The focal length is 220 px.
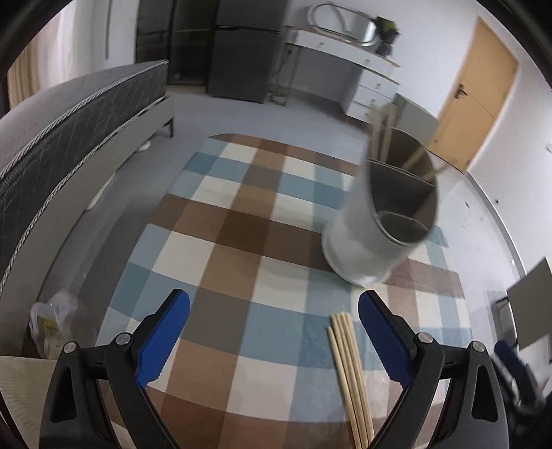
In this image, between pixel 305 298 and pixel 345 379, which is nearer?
pixel 345 379

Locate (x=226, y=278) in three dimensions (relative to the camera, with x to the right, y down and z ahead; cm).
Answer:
(-5.9, 6.4, 24.7)

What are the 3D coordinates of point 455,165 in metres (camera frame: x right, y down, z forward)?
(2.430, -0.840, 2.137)

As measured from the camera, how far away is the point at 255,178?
0.377 meters

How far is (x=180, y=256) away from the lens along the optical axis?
0.250 meters

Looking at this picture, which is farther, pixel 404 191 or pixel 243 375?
pixel 404 191

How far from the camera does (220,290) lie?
0.773 feet

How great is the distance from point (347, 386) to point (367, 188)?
215 millimetres

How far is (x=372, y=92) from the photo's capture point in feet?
4.755

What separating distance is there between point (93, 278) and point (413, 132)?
216.8 centimetres

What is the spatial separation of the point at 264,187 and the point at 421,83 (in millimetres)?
2440

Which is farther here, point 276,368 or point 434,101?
point 434,101

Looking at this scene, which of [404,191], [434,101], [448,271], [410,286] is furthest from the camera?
[434,101]

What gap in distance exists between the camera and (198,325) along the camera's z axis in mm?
203

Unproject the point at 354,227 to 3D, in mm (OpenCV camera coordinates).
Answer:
(85, 3, 226)

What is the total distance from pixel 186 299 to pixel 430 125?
6.567 ft

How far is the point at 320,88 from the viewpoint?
1.904 meters

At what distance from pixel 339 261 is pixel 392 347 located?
19.6cm

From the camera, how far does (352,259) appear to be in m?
0.246

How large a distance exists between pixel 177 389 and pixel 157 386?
0.84 inches

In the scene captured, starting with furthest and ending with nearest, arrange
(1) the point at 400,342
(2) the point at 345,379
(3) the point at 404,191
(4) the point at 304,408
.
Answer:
(3) the point at 404,191, (2) the point at 345,379, (4) the point at 304,408, (1) the point at 400,342

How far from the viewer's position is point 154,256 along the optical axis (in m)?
0.241

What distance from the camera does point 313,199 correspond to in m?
0.374
